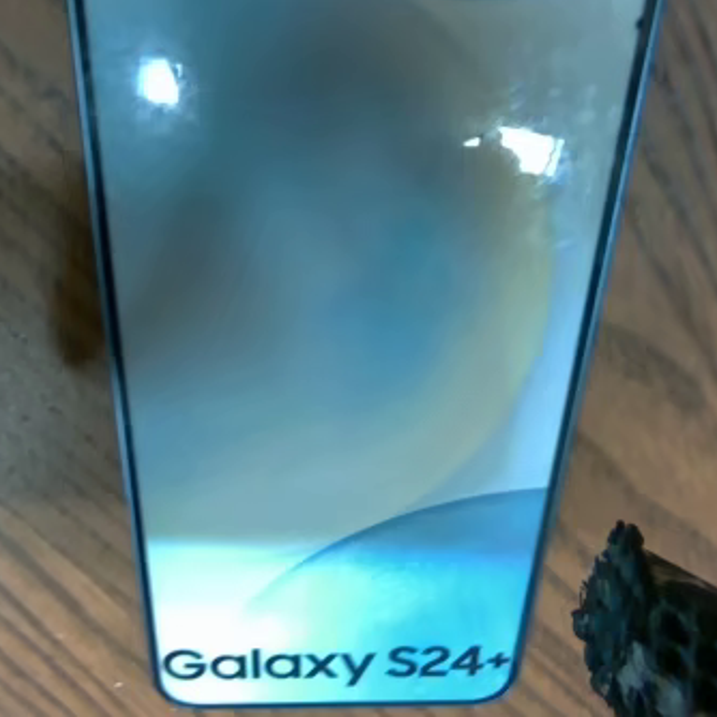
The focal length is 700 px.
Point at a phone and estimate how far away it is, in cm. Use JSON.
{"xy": [361, 101], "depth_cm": 9.4}
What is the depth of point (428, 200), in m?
0.10
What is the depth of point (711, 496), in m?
0.14
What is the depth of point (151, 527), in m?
0.12
